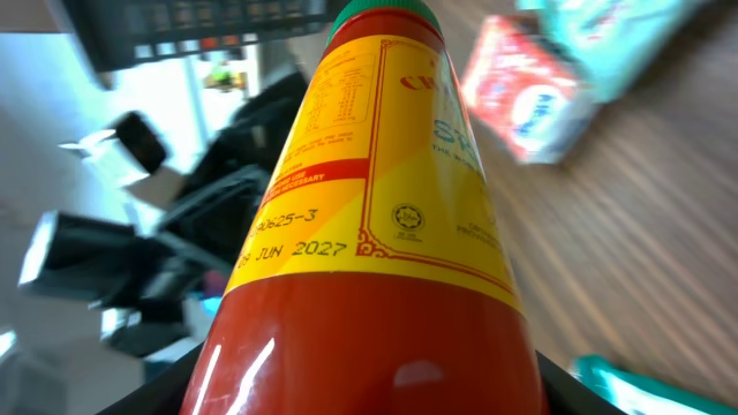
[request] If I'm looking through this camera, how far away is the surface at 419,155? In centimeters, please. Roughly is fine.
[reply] 8 centimeters
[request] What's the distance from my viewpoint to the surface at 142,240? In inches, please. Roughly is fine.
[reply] 13 inches
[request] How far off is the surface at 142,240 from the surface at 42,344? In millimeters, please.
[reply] 3257 millimeters
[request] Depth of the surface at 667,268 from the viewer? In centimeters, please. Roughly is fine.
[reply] 17 centimeters
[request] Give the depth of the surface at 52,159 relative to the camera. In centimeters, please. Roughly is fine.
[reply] 243 centimeters
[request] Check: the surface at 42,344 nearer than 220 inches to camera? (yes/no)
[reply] yes
